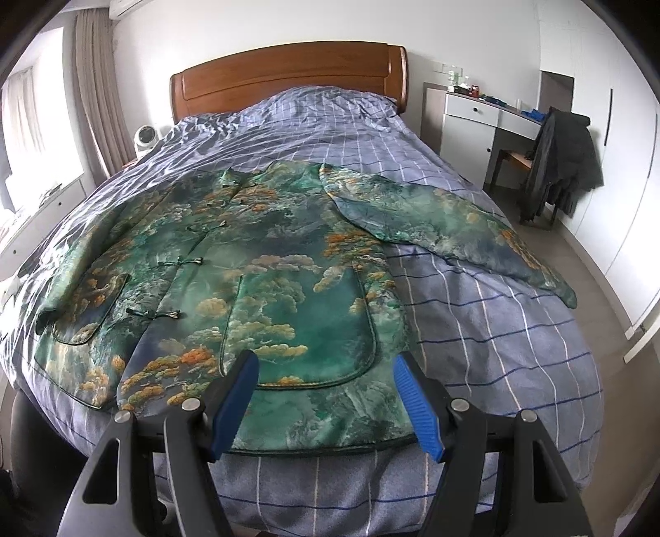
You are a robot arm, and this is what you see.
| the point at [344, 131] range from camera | 96.8 centimetres. |
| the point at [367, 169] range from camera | 56.6 centimetres. |
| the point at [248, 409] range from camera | 17.5 centimetres. |
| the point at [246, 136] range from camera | 105.6 centimetres. |
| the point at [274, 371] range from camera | 19.9 centimetres. |
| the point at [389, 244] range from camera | 36.4 centimetres. |
